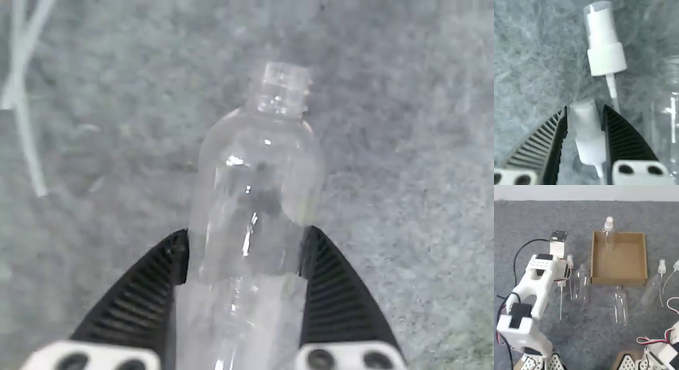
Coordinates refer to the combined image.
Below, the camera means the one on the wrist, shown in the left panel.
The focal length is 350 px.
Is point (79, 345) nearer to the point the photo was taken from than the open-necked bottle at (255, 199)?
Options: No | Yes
Yes
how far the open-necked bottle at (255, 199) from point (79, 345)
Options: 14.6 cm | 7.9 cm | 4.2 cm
7.9 cm
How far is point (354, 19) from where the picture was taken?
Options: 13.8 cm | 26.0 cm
13.8 cm
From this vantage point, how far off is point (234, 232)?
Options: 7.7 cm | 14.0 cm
14.0 cm
